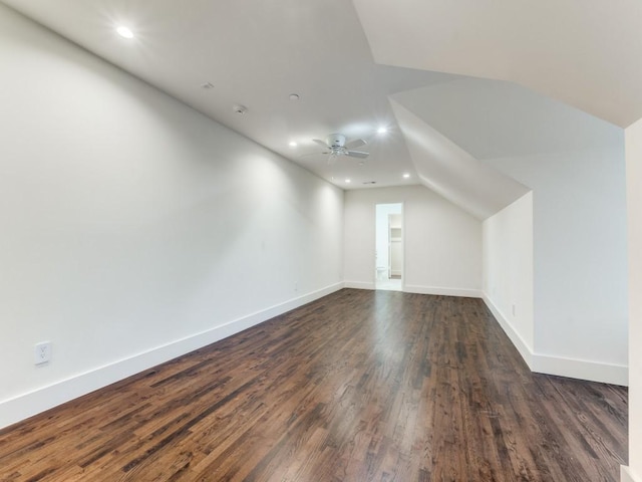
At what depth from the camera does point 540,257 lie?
2.67 meters

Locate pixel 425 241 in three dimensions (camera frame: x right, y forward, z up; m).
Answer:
(2.59, 6.84, -0.01)

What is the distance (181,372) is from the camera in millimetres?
2617

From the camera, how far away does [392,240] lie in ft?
35.6

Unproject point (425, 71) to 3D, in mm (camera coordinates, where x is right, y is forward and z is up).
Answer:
(858, 2266, 1384)

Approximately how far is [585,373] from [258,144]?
15.1 ft

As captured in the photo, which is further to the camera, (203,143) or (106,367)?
(203,143)

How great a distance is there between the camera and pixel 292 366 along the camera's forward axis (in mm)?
2762

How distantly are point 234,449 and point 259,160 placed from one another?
3.60 meters

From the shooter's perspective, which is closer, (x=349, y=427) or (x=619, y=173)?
(x=349, y=427)

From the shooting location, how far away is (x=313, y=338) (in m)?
3.55

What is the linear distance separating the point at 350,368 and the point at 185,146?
2.95 metres

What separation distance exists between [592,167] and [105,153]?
14.1 ft

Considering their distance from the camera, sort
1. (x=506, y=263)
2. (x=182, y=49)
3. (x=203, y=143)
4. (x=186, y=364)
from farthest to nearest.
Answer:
(x=506, y=263)
(x=203, y=143)
(x=186, y=364)
(x=182, y=49)

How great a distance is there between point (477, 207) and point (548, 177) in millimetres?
2623

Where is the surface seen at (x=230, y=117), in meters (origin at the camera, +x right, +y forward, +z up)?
(-1.09, 3.33, 1.48)

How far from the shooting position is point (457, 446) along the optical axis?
1.66 meters

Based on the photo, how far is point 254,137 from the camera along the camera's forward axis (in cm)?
392

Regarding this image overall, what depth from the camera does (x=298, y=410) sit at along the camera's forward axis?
79.5 inches

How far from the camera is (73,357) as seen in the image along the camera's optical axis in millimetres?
2135

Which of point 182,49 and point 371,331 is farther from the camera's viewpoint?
point 371,331

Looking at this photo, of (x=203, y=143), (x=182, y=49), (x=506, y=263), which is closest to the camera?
(x=182, y=49)

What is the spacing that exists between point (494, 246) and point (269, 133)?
4209mm
